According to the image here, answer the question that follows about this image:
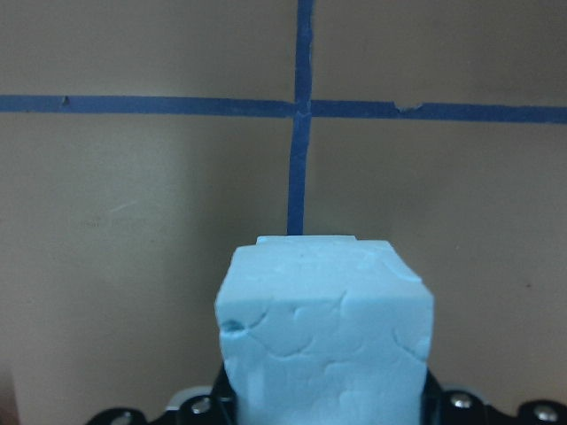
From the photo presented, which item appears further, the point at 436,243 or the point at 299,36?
the point at 436,243

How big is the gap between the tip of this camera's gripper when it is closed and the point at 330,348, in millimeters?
41

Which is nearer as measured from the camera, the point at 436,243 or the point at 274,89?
the point at 274,89

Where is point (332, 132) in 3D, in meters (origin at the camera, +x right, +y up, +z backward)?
(0.028, 0.049, -0.244)

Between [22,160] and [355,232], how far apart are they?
0.681ft

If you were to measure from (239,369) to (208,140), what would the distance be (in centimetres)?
15.6

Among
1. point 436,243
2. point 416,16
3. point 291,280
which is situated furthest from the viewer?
point 436,243

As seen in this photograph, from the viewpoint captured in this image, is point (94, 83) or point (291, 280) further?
point (94, 83)

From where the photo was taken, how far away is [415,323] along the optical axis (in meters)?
0.120

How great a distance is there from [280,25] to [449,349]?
23.2 centimetres

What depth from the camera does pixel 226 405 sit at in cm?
10.9

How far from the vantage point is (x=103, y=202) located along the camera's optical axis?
0.829ft

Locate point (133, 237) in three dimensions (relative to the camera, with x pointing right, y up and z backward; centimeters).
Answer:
(-9.6, -1.5, -25.8)

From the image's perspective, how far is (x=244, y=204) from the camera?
0.254 metres

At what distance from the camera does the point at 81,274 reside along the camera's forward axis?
263 millimetres

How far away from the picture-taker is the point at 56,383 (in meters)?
0.280

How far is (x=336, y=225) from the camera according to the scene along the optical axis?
0.842 ft

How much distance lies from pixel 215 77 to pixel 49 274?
164 mm

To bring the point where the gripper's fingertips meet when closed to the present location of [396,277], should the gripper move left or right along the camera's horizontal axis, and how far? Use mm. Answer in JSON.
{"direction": "right", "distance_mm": 26}

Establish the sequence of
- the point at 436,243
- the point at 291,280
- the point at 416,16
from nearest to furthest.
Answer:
the point at 291,280 → the point at 416,16 → the point at 436,243

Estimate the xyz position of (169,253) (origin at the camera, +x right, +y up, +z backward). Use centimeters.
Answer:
(-7.4, -2.5, -26.0)

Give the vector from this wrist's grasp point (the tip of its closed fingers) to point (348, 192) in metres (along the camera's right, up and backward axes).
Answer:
(0.026, 0.071, -0.092)

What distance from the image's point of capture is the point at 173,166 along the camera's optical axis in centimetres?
24.8

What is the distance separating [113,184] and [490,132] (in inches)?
9.01

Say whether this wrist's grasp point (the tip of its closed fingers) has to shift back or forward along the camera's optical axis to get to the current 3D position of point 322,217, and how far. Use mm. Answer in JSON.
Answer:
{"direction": "forward", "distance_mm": 95}

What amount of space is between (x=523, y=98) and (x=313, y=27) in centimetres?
13.0

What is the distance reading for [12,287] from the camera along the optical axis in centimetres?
26.5
